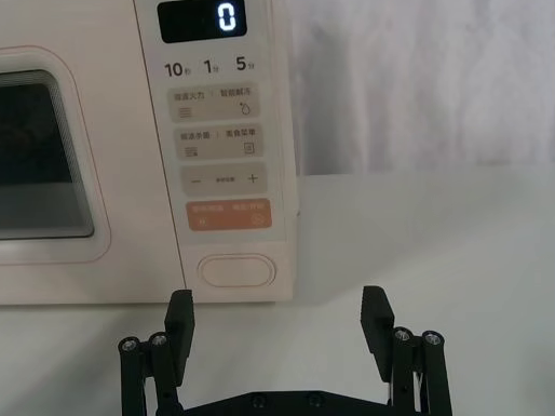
Input: For the log: distance between the button near (x=235, y=272) and the white cloth near (x=431, y=50) in cm? No need to be exact. Tell me briefly.
Output: Best guess: 45 cm.
Input: How long does the button measure from end to end in cm? No need to be exact. Answer in a sentence.
Output: It's about 6 cm long.
Input: Which is nearest the camera out of the button and the white cloth? Answer in a sentence.
Output: The button is nearer the lens.
